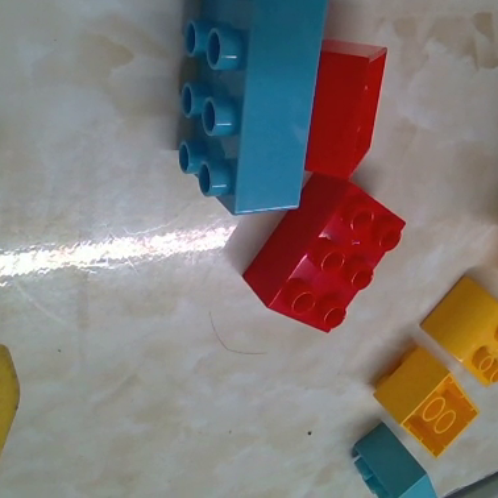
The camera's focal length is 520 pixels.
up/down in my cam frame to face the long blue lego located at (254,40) It's up.
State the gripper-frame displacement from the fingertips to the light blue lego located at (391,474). Roughly 0.054 m to the right, 0.151 m down and 0.085 m forward.
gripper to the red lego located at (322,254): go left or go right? Should be right.
